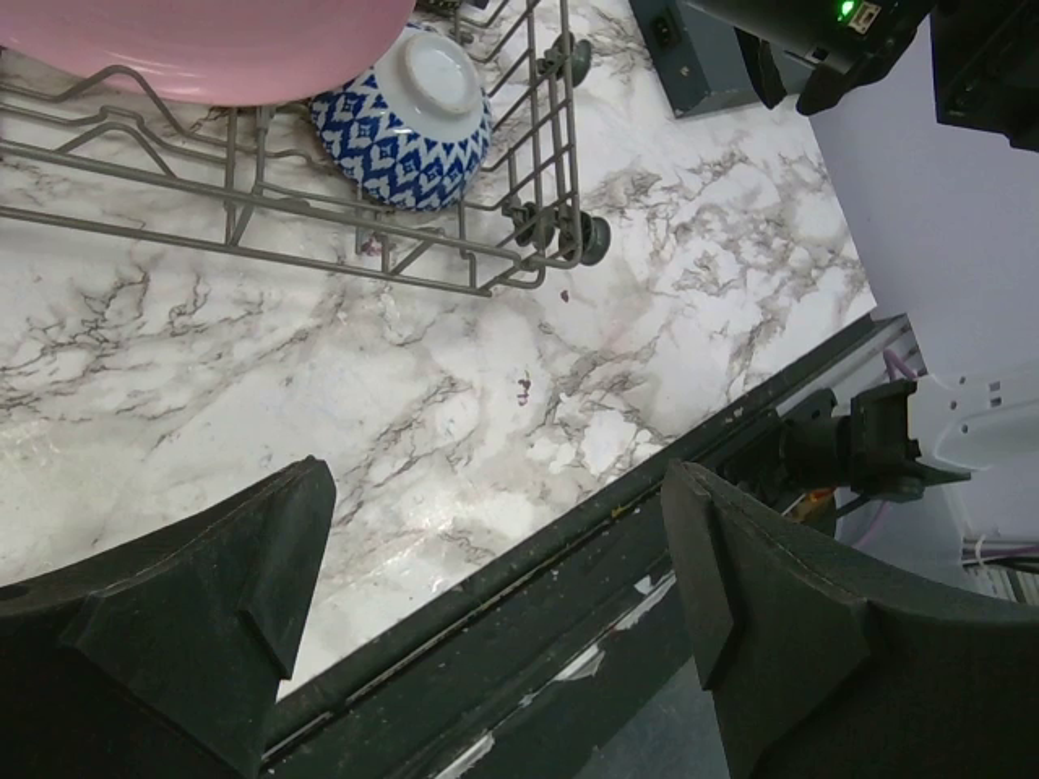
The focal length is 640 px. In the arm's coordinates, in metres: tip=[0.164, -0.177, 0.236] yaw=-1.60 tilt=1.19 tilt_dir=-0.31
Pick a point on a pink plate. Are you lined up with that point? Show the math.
Pink plate: at (218, 52)
Spot straight below the gripper: (270, 514)
Error right in the picture ~ -0.056 m
Error up in the picture ~ 0.212 m
Picture right, in the arm's axes = (cos(yaw), sin(yaw)) = (cos(-1.60), sin(-1.60)) = (-0.029, -1.000)
Picture up, in the arm's axes = (-sin(yaw), cos(yaw)) = (1.000, -0.029)
Move = error right * picture right + error up * picture up = -0.056 * (-0.029, -1.000) + 0.212 * (1.000, -0.029) = (0.214, 0.050) m
Goal = tip + move = (0.164, -0.177) + (0.214, 0.050) = (0.378, -0.127) m
Distance to move = sqrt(0.214**2 + 0.050**2) = 0.220 m
Lined up (within 0.02 m)? 0.220 >= 0.02, so no
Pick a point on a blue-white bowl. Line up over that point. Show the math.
Blue-white bowl: at (406, 129)
Spot straight below the gripper: (270, 514)
Error right in the picture ~ 0.040 m
Error up in the picture ~ 0.208 m
Picture right, in the arm's axes = (cos(yaw), sin(yaw)) = (cos(-1.60), sin(-1.60)) = (-0.029, -1.000)
Picture up, in the arm's axes = (-sin(yaw), cos(yaw)) = (1.000, -0.029)
Move = error right * picture right + error up * picture up = 0.040 * (-0.029, -1.000) + 0.208 * (1.000, -0.029) = (0.207, -0.046) m
Goal = tip + move = (0.164, -0.177) + (0.207, -0.046) = (0.371, -0.223) m
Distance to move = sqrt(0.207**2 + (-0.046)**2) = 0.212 m
Lined up already (within 0.02 m)? 0.212 >= 0.02, so no
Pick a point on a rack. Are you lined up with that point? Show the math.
Rack: at (439, 263)
Spot straight below the gripper: (270, 514)
Error right in the picture ~ 0.091 m
Error up in the picture ~ 0.164 m
Picture right, in the arm's axes = (cos(yaw), sin(yaw)) = (cos(-1.60), sin(-1.60)) = (-0.029, -1.000)
Picture up, in the arm's axes = (-sin(yaw), cos(yaw)) = (1.000, -0.029)
Move = error right * picture right + error up * picture up = 0.091 * (-0.029, -1.000) + 0.164 * (1.000, -0.029) = (0.161, -0.096) m
Goal = tip + move = (0.164, -0.177) + (0.161, -0.096) = (0.325, -0.273) m
Distance to move = sqrt(0.161**2 + (-0.096)**2) = 0.187 m
Lined up (within 0.02 m)? 0.187 >= 0.02, so no
